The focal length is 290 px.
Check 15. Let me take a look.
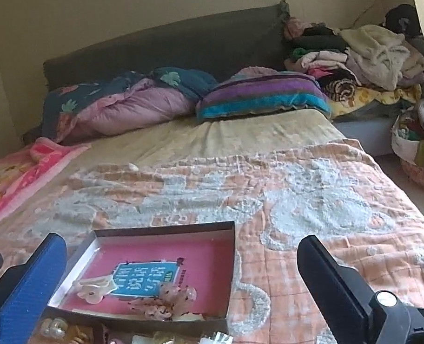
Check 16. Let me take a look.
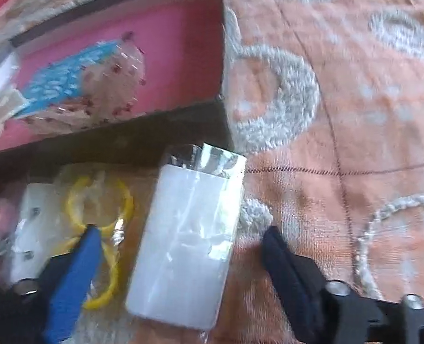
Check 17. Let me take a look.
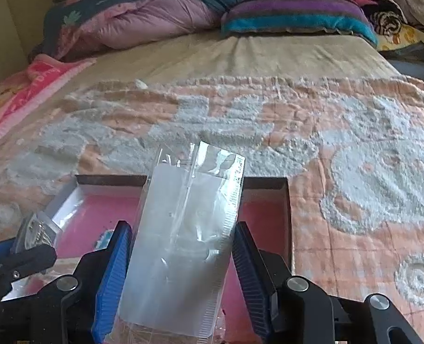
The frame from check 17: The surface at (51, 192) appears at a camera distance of 0.42 meters.
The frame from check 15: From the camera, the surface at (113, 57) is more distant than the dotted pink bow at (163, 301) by 1.73 meters.
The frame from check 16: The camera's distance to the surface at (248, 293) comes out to 0.11 meters.
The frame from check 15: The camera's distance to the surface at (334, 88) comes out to 1.49 meters.
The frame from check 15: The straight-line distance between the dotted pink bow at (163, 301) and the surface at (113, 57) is 2.19 meters.
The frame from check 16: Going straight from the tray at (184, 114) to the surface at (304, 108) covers 0.07 meters.
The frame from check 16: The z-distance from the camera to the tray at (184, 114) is 0.12 meters.
